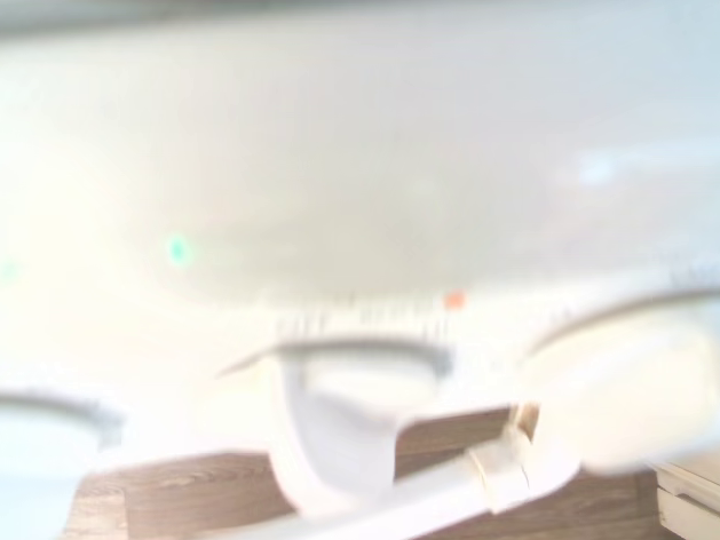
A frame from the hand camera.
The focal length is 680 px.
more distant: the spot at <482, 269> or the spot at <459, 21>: The spot at <482, 269>.
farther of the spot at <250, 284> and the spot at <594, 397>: The spot at <594, 397>.
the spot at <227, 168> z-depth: 0.083 metres.
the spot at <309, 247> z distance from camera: 0.094 metres.
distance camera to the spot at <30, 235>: 0.084 metres.
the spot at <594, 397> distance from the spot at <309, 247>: 0.078 metres.
